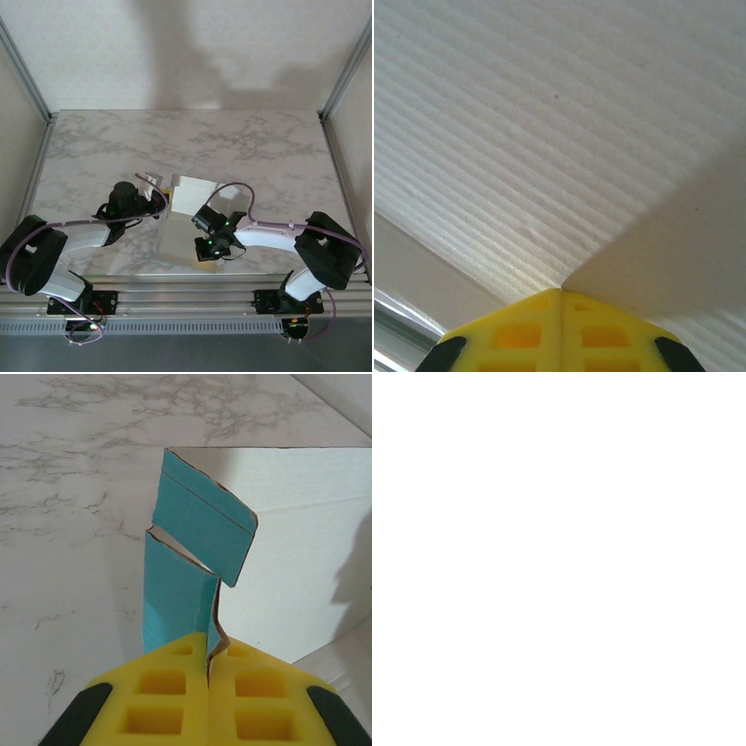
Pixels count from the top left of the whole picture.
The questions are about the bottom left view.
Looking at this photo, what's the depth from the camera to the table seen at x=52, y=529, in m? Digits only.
0.232
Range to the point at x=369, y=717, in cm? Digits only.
21.4
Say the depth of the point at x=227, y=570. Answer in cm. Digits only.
8.8
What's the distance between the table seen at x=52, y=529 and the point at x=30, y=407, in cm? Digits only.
15.8
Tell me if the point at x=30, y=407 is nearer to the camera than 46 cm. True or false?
true
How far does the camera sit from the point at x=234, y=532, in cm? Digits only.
8.4
